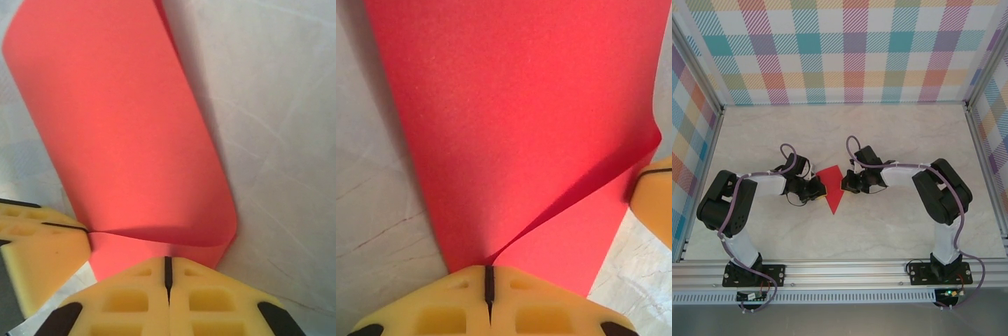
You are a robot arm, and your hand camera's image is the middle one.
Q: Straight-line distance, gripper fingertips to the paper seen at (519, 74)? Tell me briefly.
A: The separation between the fingertips and the paper seen at (519, 74) measures 56 mm.
